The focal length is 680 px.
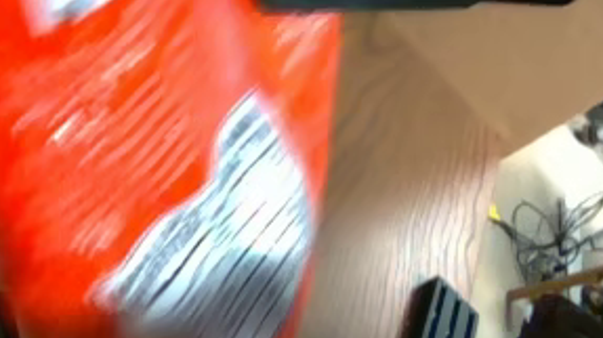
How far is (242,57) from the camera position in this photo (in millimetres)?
113

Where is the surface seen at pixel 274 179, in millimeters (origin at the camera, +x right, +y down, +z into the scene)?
(-5, 2, 123)

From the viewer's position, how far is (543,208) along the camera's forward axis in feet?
9.032

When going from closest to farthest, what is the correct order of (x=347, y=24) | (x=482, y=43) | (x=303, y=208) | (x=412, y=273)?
(x=303, y=208)
(x=412, y=273)
(x=347, y=24)
(x=482, y=43)

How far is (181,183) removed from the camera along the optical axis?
105 mm

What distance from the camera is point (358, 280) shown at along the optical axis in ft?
2.152

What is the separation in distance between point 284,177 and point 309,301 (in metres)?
0.489

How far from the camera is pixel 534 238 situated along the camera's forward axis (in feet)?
8.552

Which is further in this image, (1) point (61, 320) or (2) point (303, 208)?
(2) point (303, 208)

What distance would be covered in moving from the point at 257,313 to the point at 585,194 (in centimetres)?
314.6

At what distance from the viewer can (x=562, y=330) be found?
8.9 cm

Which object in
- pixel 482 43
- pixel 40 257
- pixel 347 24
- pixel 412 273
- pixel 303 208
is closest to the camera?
pixel 40 257

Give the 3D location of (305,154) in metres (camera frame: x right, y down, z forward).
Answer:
(0.001, -0.003, 0.131)

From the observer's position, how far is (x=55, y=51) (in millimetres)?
85

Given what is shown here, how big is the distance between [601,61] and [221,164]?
2.960 ft

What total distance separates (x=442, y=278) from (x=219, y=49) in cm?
66.8

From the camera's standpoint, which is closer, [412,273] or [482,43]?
[412,273]

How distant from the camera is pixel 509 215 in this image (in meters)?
2.596

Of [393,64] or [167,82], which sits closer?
[167,82]

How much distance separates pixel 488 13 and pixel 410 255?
383 mm

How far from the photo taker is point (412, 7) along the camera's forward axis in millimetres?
155

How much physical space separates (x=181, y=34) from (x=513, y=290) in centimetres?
237.8

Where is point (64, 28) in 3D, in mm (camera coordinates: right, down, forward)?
(-30, -18, 84)
